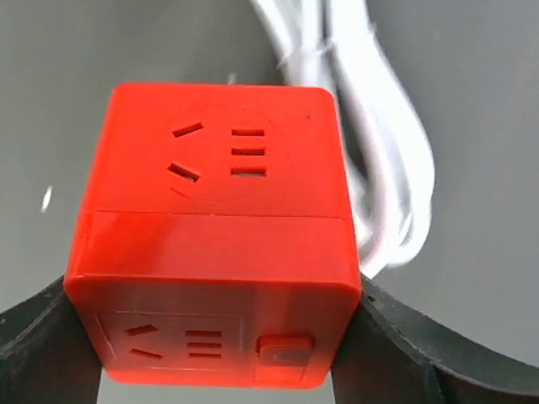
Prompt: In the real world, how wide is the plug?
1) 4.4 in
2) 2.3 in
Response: 2

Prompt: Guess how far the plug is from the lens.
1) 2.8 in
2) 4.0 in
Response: 2

